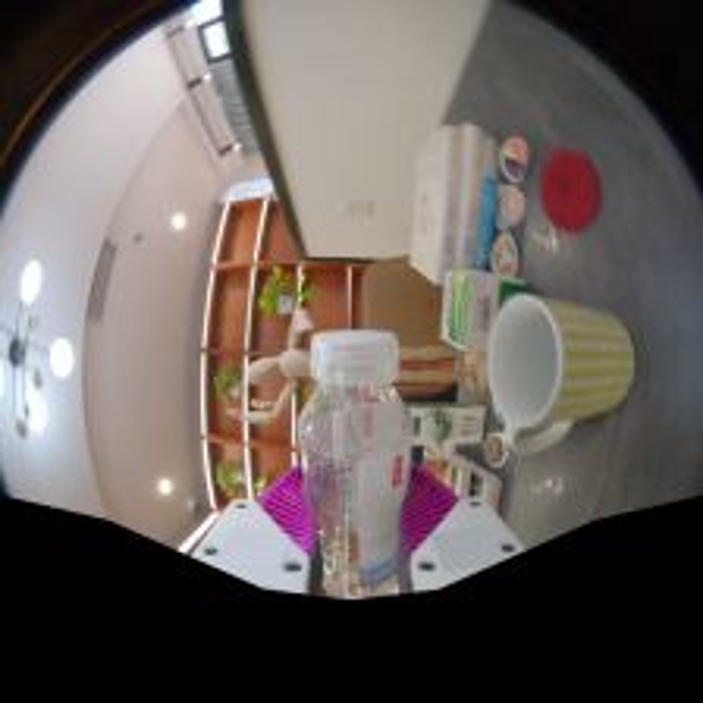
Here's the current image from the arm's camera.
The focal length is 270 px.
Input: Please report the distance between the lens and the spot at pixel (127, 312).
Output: 136.6 cm
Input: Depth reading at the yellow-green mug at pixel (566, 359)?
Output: 10.2 cm
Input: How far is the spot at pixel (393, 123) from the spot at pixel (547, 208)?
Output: 46.2 cm
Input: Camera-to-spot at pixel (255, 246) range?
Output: 247.2 cm
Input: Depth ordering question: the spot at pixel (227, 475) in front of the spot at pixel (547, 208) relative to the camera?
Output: Nope
